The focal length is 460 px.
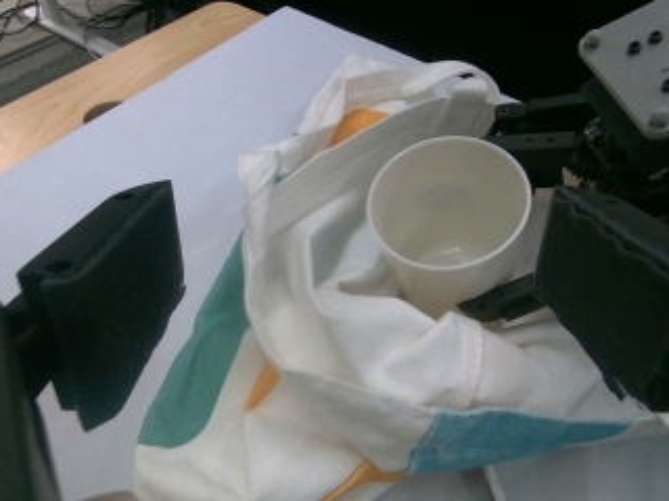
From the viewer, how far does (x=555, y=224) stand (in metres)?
0.092

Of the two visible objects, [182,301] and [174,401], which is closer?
[174,401]

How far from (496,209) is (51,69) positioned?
1.693 metres

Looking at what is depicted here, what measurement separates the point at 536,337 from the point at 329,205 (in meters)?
0.126

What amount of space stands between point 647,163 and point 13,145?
44.7 cm

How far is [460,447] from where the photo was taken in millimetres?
185

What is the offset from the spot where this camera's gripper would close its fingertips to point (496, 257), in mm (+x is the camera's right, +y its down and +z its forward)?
(68, 8, 94)

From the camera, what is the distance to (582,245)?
8.5 cm

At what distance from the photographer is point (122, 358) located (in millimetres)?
79

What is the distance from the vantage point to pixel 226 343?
24.5cm

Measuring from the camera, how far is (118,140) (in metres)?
0.364

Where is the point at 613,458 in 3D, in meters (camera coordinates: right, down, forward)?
(0.154, 0.115, 0.249)

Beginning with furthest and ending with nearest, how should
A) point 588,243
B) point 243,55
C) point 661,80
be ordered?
point 243,55 → point 661,80 → point 588,243

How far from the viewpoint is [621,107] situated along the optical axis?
172mm

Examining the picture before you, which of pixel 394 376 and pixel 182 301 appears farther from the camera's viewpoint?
pixel 182 301

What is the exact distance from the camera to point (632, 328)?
0.075 metres

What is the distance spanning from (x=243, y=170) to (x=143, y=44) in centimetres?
37.1

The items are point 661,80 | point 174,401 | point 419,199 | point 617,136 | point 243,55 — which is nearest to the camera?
point 661,80

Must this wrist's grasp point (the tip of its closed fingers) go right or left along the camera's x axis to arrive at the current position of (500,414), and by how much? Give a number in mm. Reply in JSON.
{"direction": "right", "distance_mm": 64}

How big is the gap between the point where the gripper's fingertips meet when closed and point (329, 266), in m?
0.146

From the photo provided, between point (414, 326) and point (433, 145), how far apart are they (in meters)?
0.098

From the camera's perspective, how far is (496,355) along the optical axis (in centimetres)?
20.0

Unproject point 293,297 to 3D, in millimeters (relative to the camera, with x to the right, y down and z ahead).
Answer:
(-20, 23, 219)

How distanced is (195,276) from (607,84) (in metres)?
0.242

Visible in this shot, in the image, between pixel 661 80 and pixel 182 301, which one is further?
pixel 182 301

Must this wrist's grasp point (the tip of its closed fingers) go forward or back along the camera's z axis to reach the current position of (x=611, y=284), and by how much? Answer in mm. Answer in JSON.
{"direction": "back", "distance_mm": 29}

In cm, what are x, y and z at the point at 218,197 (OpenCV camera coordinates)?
(-8.6, -4.0, 33.7)
